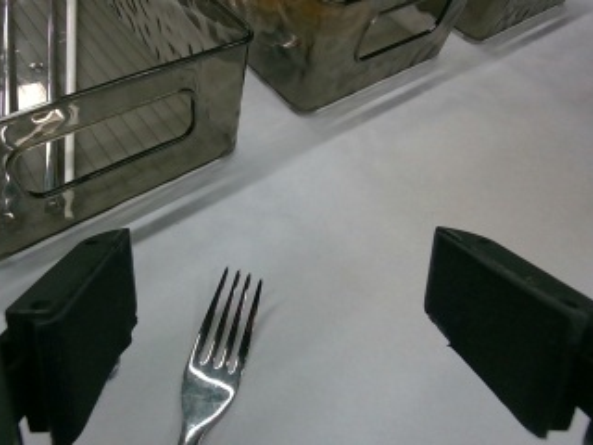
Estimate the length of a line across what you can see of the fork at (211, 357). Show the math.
Actual size ≈ 2.3 cm
Endpoints: (191, 352), (243, 367)
Size in the image = √((243 − 191)² + (367 − 352)²) = 54 px
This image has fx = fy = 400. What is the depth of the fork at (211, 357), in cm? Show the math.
Depth = focal length × actual size / size in the image = 400 × 2.3 / 54 = 17.0 cm
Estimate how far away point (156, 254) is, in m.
0.202
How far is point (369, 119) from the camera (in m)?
0.272
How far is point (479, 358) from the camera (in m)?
0.083
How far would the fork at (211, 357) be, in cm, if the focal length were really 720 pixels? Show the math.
Depth = focal length × actual size / size in the image = 720 × 2.3 / 54 = 30.7 cm
